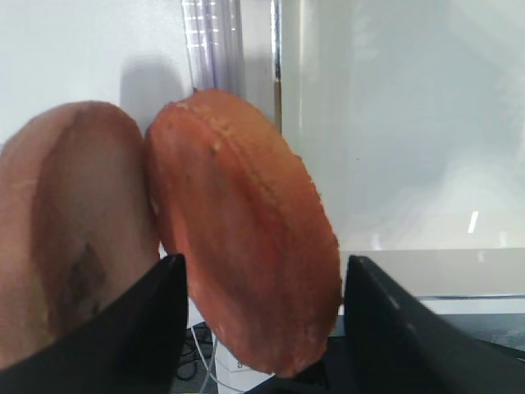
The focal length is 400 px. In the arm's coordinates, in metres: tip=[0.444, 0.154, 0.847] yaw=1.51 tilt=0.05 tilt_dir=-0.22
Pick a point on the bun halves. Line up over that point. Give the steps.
Bun halves: at (238, 245)
Going straight down, the gripper lands at: (266, 271)
Error right in the picture ≈ -0.009 m
Error up in the picture ≈ 0.010 m
Picture right, in the arm's axes = (cos(yaw), sin(yaw)) = (cos(1.51), sin(1.51)) = (0.061, 0.998)
Picture up, in the arm's axes = (-sin(yaw), cos(yaw)) = (-0.998, 0.061)
Move = error right × picture right + error up × picture up = -0.009 × (0.061, 0.998) + 0.010 × (-0.998, 0.061) = (-0.011, -0.008) m
Target = tip + move = (0.444, 0.154) + (-0.011, -0.008) = (0.433, 0.146) m
Distance to move = √((-0.011)² + (-0.008)²) = 0.014 m
Lined up already (within 0.02 m)? 0.014 < 0.02, so yes
